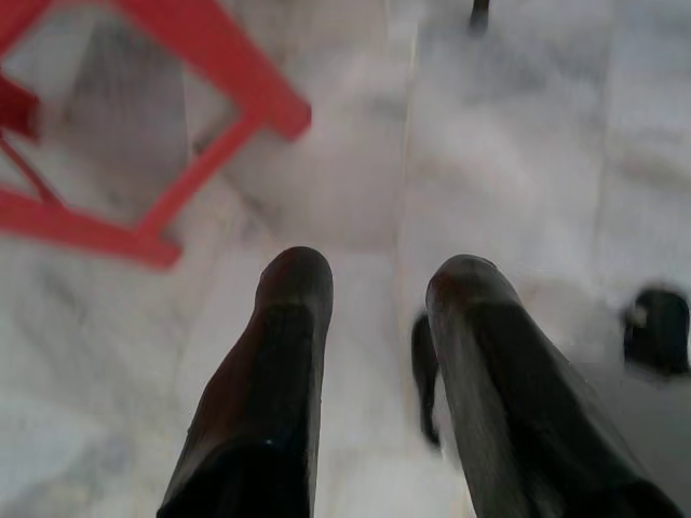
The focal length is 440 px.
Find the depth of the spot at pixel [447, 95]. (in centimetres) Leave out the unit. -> 62.6
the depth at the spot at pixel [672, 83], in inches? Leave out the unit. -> 23.3
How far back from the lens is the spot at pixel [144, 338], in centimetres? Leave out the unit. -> 67.4
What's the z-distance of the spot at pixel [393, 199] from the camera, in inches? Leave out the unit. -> 24.8
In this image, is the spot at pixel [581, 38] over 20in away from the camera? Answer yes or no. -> Yes.
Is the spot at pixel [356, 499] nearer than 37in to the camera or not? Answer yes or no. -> Yes.
